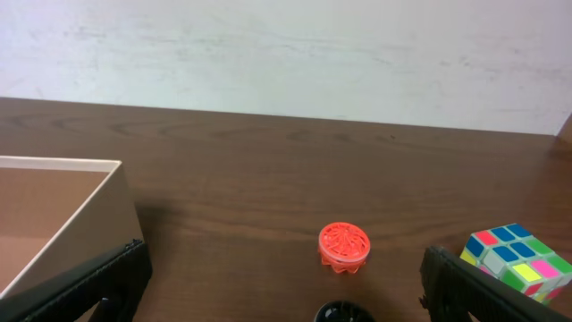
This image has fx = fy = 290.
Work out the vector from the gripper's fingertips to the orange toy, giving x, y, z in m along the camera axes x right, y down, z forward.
(0.062, 0.048, 0.200)

